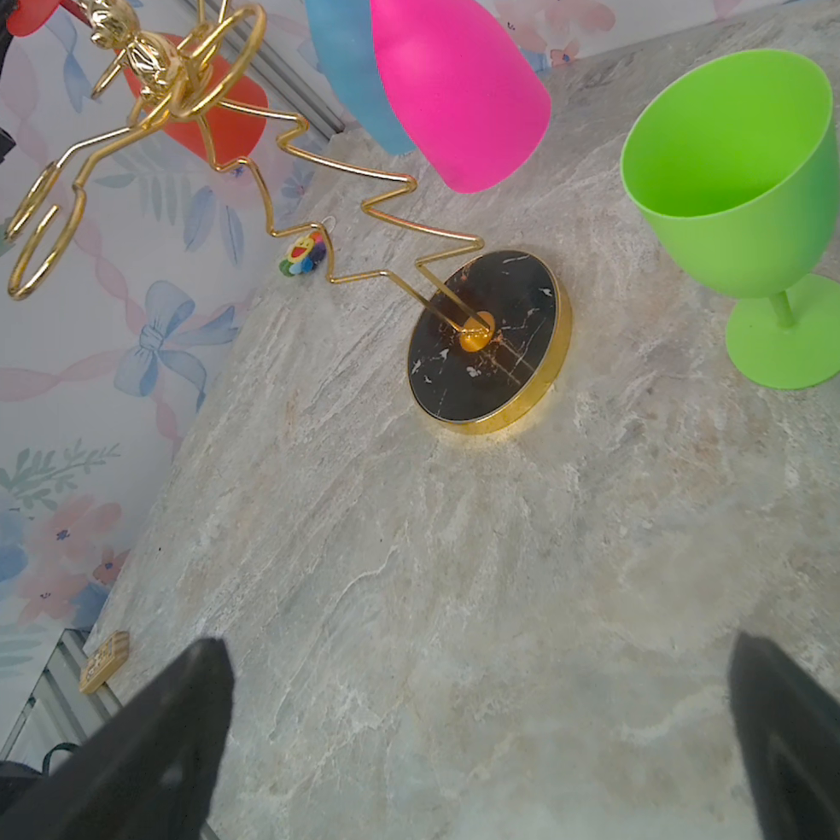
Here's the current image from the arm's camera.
Prompt: Would the green cup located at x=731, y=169 have to shift to the right or to the left to be centred horizontally in the shot?
Response: left

Prompt: Should the gripper go down or up in the frame to widen its gap from the green cup?
Response: down

